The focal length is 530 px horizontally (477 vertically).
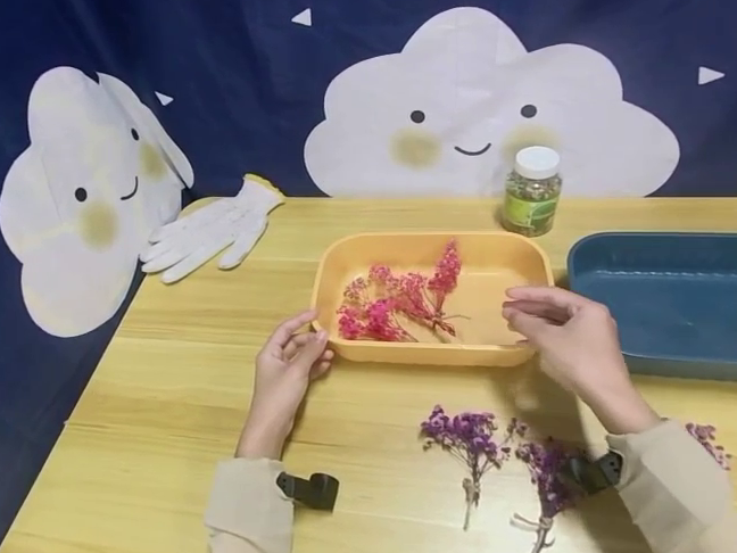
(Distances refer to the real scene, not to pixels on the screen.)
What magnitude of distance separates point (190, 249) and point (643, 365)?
0.557m

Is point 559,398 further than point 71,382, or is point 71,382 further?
point 71,382

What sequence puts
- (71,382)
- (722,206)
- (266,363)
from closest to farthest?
(266,363)
(71,382)
(722,206)

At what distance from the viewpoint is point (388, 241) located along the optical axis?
0.647 meters

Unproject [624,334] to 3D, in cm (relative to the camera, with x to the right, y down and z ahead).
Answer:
(27.0, 6.8, 58.6)

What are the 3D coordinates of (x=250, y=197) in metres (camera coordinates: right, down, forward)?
(-0.174, -0.129, 0.766)

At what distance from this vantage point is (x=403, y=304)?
60.4cm

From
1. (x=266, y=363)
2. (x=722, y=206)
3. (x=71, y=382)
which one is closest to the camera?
(x=266, y=363)

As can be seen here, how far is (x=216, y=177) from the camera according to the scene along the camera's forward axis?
29.42 inches

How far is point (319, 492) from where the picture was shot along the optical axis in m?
0.483

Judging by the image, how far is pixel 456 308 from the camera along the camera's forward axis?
1.962ft

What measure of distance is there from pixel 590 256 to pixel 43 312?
0.604m

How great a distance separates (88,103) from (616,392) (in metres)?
0.623

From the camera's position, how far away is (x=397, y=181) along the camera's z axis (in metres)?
0.737

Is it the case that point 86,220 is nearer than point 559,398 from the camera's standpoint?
No

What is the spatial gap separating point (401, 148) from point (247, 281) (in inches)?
10.98

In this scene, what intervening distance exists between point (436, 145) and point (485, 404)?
14.31 inches

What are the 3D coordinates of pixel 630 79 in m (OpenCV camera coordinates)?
(0.289, -0.243, 0.593)

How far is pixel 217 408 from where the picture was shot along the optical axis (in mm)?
573

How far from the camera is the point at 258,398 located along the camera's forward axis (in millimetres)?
491

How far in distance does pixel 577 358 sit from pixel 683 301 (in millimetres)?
248

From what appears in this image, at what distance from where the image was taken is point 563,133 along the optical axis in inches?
25.83

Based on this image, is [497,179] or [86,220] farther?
[497,179]
